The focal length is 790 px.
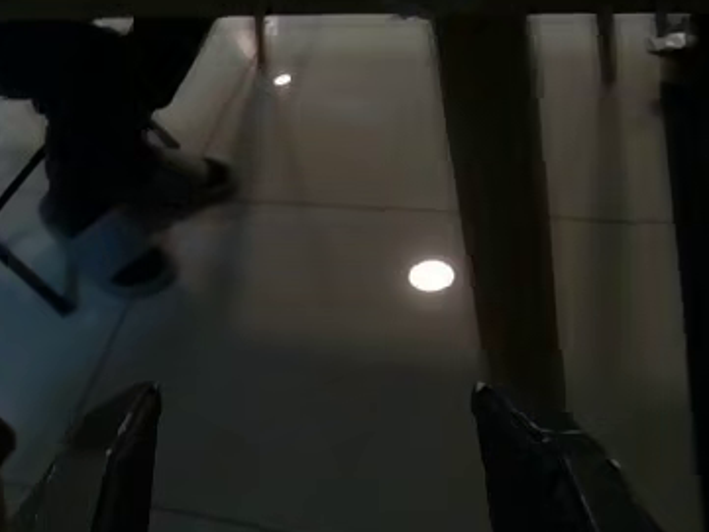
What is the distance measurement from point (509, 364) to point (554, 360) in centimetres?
2.8

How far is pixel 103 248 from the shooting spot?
1166 mm

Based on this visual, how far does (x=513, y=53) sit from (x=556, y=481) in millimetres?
332

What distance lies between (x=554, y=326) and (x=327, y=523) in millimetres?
524

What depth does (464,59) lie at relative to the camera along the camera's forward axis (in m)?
0.39

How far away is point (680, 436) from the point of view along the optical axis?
95.0cm

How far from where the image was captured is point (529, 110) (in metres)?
0.41

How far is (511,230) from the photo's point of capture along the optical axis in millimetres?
433

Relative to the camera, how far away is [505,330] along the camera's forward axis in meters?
0.47

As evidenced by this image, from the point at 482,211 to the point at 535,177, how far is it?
3.1 cm

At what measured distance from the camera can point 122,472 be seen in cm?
8.0

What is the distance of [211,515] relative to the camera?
0.92m

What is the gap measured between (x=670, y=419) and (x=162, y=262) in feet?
2.40

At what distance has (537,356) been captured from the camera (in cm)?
47.6

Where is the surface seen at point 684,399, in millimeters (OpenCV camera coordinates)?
(394, 161, 987)

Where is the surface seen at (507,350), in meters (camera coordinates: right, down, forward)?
(0.089, 0.050, 0.476)

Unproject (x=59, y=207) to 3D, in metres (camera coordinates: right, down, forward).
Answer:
(-0.453, -0.092, 1.183)
